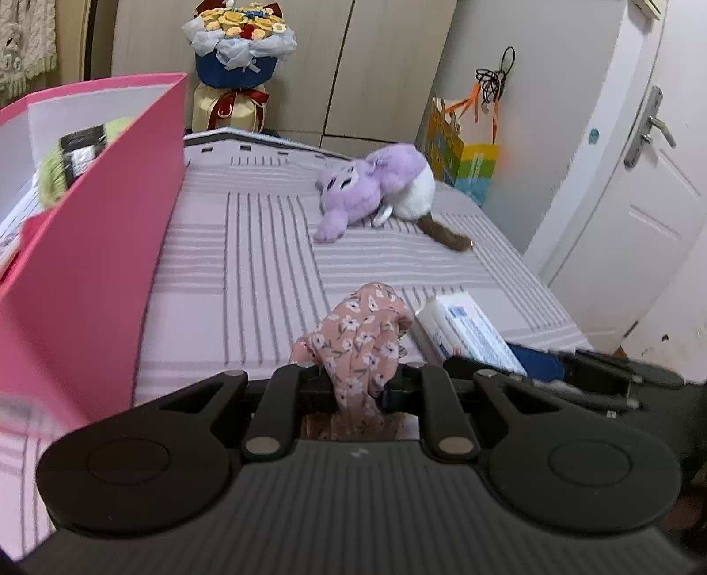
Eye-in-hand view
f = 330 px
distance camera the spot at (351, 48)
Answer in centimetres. Around 84cm
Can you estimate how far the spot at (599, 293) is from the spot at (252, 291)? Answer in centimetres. Around 104cm
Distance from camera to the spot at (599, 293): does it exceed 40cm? Yes
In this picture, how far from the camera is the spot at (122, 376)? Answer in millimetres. Around 123mm
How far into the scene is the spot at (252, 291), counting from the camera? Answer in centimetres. Around 22cm
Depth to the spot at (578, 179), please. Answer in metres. Around 0.56m
